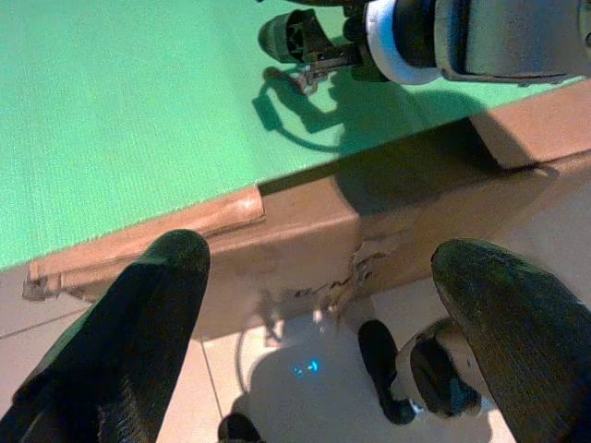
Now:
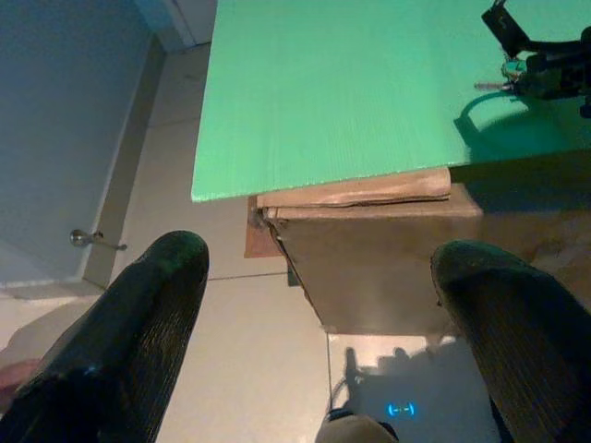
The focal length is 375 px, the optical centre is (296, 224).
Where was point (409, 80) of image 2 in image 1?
[201, 82]
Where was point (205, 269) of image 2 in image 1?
on the gripper
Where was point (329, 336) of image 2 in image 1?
[203, 343]
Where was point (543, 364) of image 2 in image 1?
on the gripper
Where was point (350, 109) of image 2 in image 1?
[135, 127]
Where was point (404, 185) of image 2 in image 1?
[212, 215]
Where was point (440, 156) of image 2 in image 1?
[247, 171]
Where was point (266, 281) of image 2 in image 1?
hidden
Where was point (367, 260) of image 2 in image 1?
hidden
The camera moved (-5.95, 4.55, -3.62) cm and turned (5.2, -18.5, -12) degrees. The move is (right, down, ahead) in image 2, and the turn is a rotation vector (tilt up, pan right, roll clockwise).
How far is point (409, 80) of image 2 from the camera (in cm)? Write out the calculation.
Same point in image 1: (201, 82)
Lens distortion: small
With the camera's turn undone = (201, 82) rotated by (-5.2, 18.5, 12) degrees = (351, 118)
Parallax in x = 351 − 409 = -58 px
Pixels from centre = 351 − 296 = 55 px
Depth = (focal length × move right − pixels from centre × move ahead) ÷ parallax = (375 × (-5.95) − 55 × (-3.62)) ÷ (-58) = (-2231.25 − (-199.1)) ÷ (-58) = -2032.15 ÷ (-58) = 35.0 cm
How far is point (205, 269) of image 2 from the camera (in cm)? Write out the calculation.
Same point in image 1: it moves with the camera, so can't triangulate
Depth by eye ≈ 10.2 cm
